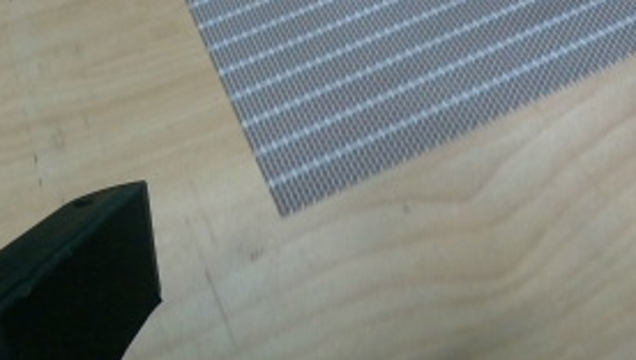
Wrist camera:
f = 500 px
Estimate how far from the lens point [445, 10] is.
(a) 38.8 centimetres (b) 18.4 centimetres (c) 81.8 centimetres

b

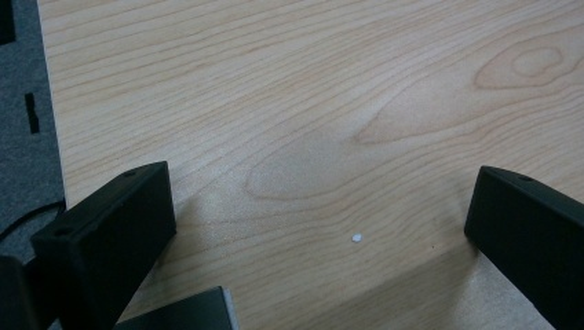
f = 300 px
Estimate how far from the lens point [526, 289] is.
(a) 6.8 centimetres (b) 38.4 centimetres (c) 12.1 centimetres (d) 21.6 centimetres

a

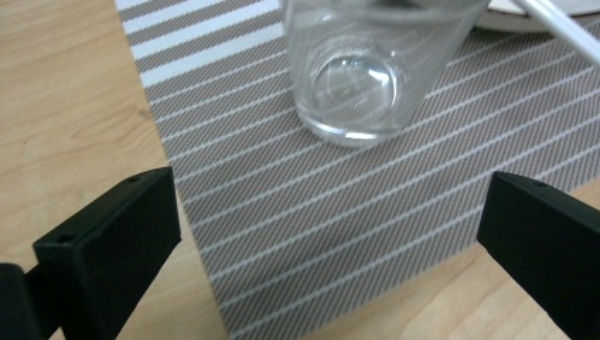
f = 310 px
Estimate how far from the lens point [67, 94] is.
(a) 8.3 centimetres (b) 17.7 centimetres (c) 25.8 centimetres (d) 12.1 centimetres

b

